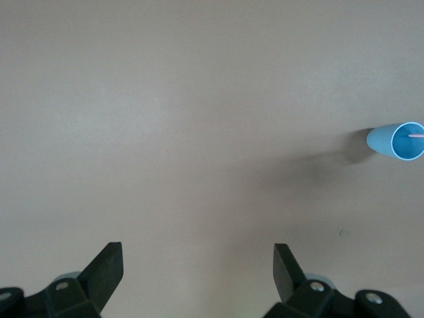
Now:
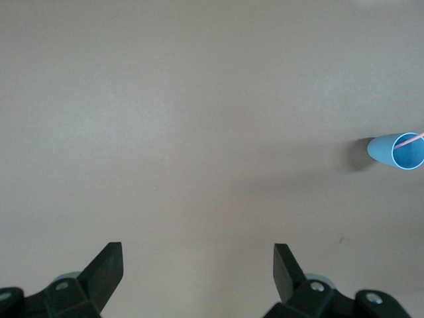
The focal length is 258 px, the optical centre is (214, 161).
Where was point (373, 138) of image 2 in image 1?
[372, 129]
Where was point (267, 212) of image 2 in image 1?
[266, 207]
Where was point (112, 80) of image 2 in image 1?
[105, 75]
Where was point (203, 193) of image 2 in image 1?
[200, 188]
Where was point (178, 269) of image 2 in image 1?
[176, 265]
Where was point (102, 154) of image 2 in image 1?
[96, 150]
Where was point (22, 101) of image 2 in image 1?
[13, 97]
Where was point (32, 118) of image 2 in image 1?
[24, 116]
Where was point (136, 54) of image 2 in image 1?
[128, 48]
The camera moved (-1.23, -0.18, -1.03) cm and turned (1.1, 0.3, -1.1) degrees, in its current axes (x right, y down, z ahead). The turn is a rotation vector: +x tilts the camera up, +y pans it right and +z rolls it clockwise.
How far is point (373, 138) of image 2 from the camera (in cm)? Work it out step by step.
Match in image 1: (372, 129)
Lens distortion: small
Corrected for the turn = (372, 129) rotated by (-1.1, -0.3, 1.1) degrees = (370, 137)
Disparity in x = 370 - 373 = -3 px, too small to triangulate
Depth by eye ≈ 62.8 cm
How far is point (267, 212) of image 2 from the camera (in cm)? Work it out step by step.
Match in image 1: (266, 207)
Lens distortion: small
Corrected for the turn = (266, 207) rotated by (-1.1, -0.3, 1.1) degrees = (264, 213)
Disparity in x = 264 - 267 = -3 px, too small to triangulate
Depth by eye ≈ 64.4 cm
